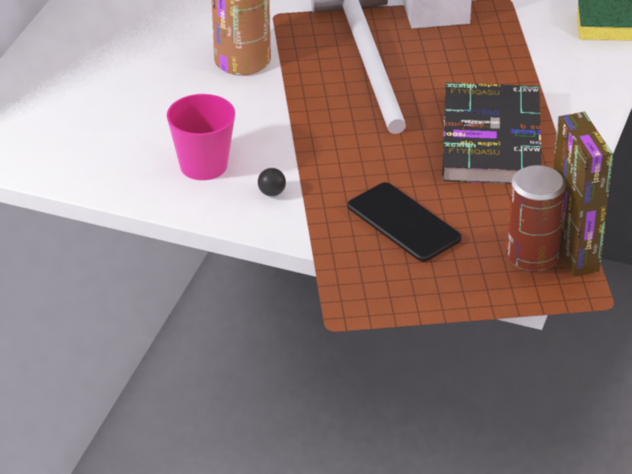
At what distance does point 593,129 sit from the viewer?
239.1cm

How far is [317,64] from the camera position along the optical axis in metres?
2.818

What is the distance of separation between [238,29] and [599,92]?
0.508m

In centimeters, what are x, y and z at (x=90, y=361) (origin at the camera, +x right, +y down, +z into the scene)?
(-38.9, 21.5, 343.5)

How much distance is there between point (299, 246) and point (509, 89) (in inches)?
16.40

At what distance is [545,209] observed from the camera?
7.901ft

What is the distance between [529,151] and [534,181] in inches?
8.32

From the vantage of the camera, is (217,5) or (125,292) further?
(125,292)

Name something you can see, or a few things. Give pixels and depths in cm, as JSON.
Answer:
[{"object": "ball", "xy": [271, 182], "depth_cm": 256.7}, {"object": "cup", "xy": [201, 134], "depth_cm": 255.4}]

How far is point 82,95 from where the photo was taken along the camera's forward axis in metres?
2.764

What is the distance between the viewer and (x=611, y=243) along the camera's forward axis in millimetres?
3864

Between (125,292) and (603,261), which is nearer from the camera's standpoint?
(125,292)

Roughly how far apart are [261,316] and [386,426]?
0.371 metres

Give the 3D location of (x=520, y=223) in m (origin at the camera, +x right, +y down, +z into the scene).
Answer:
(0.249, -0.016, 2.433)

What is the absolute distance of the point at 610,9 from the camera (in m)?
2.871

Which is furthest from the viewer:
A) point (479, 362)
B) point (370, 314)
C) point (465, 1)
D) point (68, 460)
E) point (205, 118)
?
point (479, 362)

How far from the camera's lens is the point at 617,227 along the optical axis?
3833mm

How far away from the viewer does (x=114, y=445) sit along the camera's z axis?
3516 millimetres
